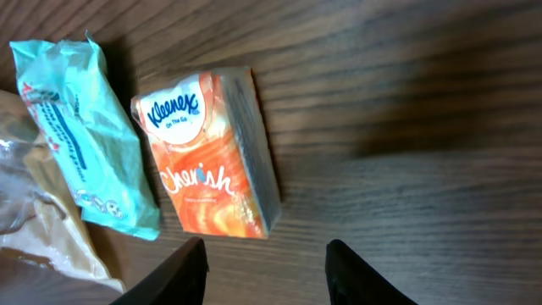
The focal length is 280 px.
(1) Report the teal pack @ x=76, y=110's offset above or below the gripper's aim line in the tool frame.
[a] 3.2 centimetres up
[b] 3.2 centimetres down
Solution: [a]
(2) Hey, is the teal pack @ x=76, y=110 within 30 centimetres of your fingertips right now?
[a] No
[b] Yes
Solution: [b]
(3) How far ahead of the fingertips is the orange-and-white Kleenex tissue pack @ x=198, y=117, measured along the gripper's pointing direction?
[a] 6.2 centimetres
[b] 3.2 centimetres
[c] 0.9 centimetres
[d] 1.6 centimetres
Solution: [b]
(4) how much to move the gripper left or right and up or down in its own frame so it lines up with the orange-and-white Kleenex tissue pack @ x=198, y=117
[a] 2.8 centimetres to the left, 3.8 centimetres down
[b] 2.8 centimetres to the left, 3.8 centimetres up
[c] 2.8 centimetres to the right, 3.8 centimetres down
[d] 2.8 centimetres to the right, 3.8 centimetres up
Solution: [b]
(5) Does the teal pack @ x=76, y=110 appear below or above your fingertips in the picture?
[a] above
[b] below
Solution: [a]
